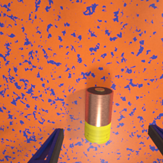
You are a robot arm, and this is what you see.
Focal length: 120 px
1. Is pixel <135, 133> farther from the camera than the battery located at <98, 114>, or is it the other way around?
Pixel <135, 133>
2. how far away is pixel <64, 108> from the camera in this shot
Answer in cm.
17.5 cm
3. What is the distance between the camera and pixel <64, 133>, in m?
0.184 m
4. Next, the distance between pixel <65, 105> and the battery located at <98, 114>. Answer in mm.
56 mm
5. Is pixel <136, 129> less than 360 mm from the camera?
Yep
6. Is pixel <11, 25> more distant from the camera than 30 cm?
Nope
